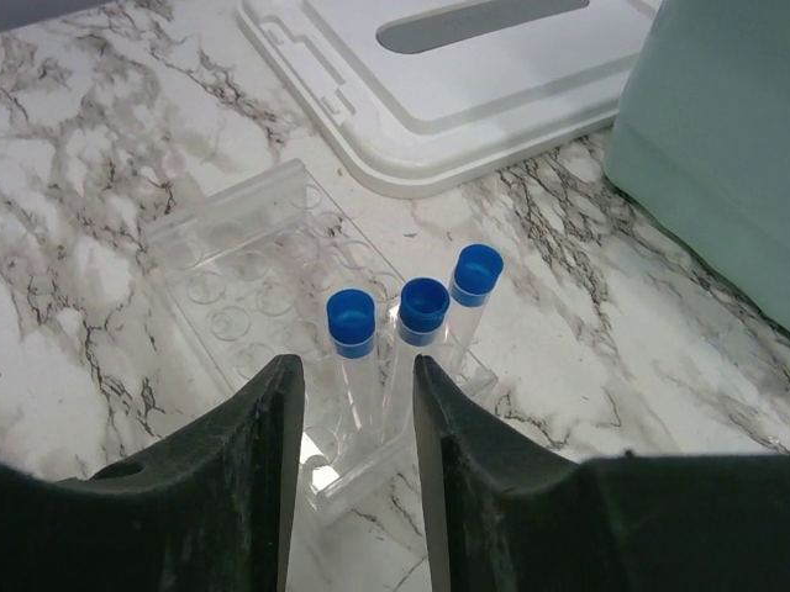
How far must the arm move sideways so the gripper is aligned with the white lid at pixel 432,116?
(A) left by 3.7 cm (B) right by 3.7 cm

(B)

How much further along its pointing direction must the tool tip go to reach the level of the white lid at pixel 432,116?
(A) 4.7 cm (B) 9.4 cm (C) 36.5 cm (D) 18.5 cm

(D)

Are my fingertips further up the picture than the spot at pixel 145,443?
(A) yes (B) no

(A)

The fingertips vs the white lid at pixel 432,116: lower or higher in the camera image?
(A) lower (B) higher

(A)

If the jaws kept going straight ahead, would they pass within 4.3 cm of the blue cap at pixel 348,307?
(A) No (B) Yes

(B)

